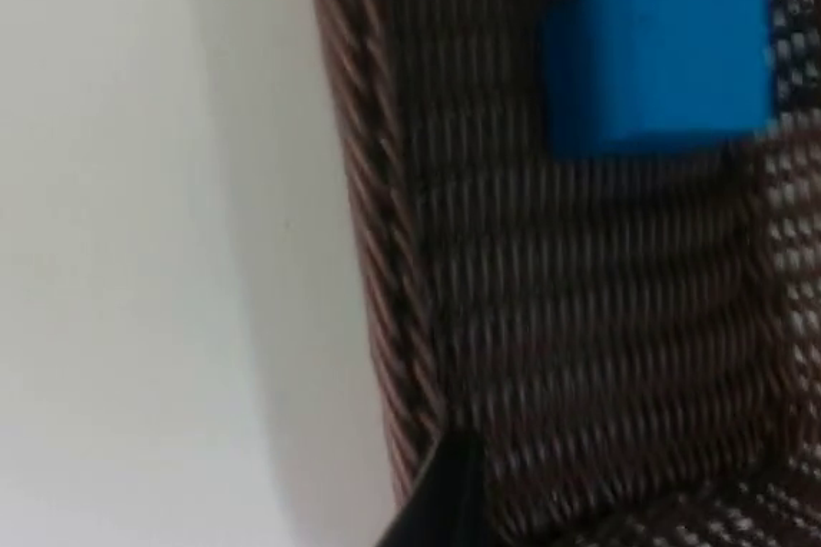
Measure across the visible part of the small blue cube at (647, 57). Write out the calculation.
Physical size ≈ 7.2 cm
Edge pixels: (543, 63), (765, 52)
Size in the image = sqrt((765 - 543)^2 + (63 - 52)^2) = 222 px
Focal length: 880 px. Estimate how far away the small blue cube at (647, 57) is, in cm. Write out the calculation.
Depth = focal length * physical size / size in the image = 880 * 7.2 / 222 = 28.5 cm
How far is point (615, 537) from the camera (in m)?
0.302
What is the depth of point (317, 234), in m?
0.289
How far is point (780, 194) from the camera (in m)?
0.328
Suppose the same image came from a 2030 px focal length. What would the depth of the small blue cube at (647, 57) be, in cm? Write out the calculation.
Depth = focal length * physical size / size in the image = 2030 * 7.2 / 222 = 65.8 cm
